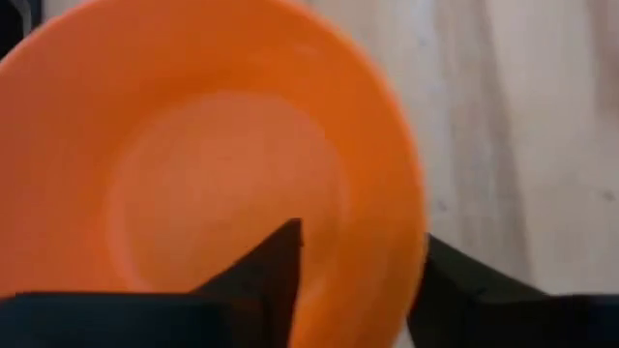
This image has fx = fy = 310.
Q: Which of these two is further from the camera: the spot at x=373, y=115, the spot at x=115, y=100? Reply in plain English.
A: Between the spot at x=373, y=115 and the spot at x=115, y=100, the one lying at greater depth is the spot at x=115, y=100.
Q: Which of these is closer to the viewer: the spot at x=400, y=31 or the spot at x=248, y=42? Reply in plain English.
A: Comparing how far the spot at x=400, y=31 and the spot at x=248, y=42 are from the camera, the nearer is the spot at x=248, y=42.
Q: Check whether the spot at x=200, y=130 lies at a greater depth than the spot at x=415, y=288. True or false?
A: True
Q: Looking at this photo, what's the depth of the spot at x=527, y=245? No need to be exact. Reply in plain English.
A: The spot at x=527, y=245 is at a depth of 11cm.
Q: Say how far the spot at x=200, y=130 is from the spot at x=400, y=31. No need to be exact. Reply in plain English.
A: In the real scene, the spot at x=200, y=130 and the spot at x=400, y=31 are separated by 9cm, point to point.
